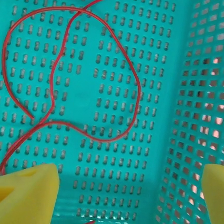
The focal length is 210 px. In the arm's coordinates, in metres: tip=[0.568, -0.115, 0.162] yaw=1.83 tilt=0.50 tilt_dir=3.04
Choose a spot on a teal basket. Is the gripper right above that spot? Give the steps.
Teal basket: at (219, 76)
Where the gripper would land: (107, 132)
Error right in the picture ≈ 0.091 m
Error up in the picture ≈ 0.054 m
Picture right, in the arm's axes = (cos(yaw), sin(yaw)) = (cos(1.83), sin(1.83)) = (-0.256, 0.967)
Picture up, in the arm's axes = (-sin(yaw), cos(yaw)) = (-0.967, -0.256)
Move = error right × picture right + error up × picture up = 0.091 × (-0.256, 0.967) + 0.054 × (-0.967, -0.256) = (-0.076, 0.074) m
New position = tip + move = (0.568, -0.115) + (-0.076, 0.074) = (0.492, -0.041) m
Length of the move = √((-0.076)² + 0.074²) = 0.106 m
Lined up (within 0.02 m)? 0.106 ≥ 0.02, so no
